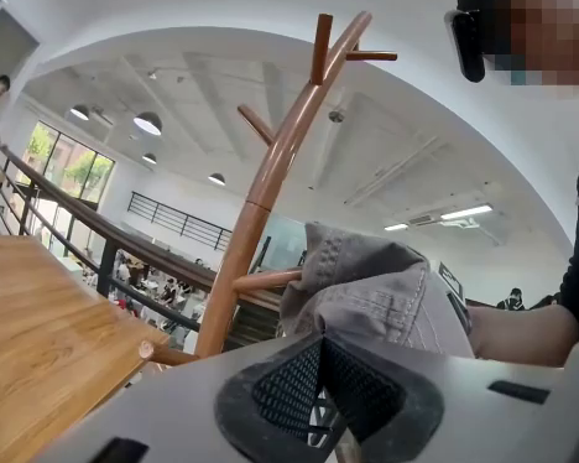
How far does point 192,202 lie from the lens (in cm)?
490.6

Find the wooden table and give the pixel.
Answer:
(19, 331)

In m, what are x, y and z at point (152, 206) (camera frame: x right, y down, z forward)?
(-3.918, -0.739, 4.910)

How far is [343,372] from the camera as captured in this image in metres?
0.08

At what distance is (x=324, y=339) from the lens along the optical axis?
94 millimetres

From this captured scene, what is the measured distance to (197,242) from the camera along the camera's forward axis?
194.74 inches

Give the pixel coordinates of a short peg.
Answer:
[261,284]

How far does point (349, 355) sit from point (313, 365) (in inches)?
0.95

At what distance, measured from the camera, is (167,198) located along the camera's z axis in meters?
4.89

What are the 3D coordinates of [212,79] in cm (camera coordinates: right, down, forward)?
(-124.2, -226.3, 236.9)

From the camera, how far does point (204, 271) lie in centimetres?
58.5

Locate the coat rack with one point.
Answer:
(280, 159)

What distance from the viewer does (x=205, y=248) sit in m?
4.96

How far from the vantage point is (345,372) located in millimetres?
78

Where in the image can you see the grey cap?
[375, 289]
